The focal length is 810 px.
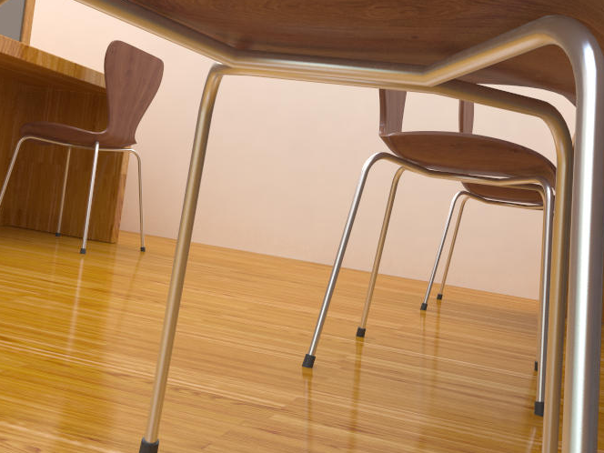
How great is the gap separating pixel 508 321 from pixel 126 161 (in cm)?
154

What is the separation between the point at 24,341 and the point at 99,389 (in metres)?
0.26

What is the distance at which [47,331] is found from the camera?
49.8 inches

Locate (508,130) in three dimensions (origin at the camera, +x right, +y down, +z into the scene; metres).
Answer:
(0.86, -0.40, 3.39)

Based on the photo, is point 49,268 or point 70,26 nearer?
point 49,268

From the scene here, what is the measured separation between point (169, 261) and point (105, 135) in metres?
0.46

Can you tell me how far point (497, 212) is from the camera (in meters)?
3.40

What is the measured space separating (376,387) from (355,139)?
7.98ft

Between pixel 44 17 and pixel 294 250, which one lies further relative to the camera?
pixel 44 17

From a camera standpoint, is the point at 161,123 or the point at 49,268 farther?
the point at 161,123

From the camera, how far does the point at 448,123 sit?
3459 millimetres

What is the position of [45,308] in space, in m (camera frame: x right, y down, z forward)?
(-0.47, 0.15, 1.46)

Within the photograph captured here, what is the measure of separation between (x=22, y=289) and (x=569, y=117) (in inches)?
96.0

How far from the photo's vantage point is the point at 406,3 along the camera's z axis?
38 cm

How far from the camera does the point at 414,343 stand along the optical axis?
1703 millimetres

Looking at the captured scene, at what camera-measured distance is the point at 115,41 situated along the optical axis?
8.33ft

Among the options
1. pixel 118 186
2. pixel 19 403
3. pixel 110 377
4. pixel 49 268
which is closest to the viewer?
pixel 19 403

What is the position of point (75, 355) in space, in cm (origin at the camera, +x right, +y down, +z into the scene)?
(-32, 18, 113)

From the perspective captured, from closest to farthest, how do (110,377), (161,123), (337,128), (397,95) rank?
(110,377), (397,95), (337,128), (161,123)

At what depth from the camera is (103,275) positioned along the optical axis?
207 cm

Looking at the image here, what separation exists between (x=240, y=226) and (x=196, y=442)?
114 inches

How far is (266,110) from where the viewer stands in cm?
369

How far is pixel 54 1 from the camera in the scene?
13.1ft
